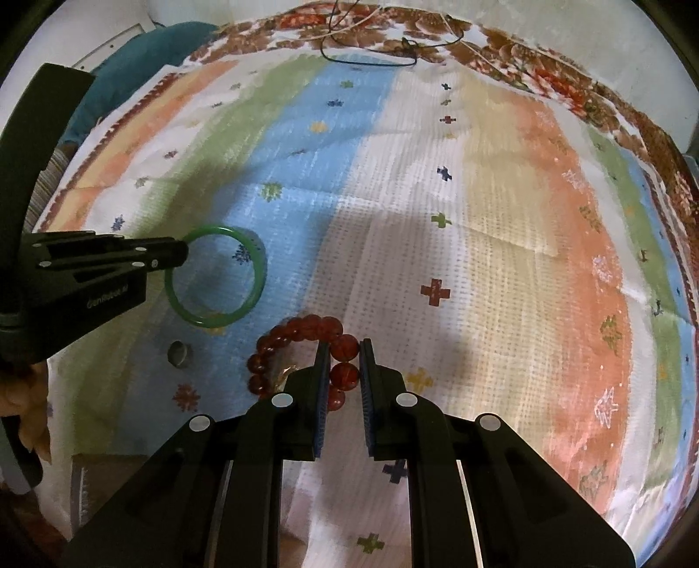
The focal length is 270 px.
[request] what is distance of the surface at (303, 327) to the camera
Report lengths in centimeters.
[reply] ~13.9 cm
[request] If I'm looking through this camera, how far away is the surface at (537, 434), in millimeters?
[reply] ~130 mm
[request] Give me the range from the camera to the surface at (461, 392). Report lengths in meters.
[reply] ~0.146 m
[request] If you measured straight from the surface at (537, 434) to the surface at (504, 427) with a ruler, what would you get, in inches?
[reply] ~4.9 in
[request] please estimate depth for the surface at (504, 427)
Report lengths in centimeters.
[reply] ~6.2 cm
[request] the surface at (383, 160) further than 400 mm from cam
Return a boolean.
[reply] False
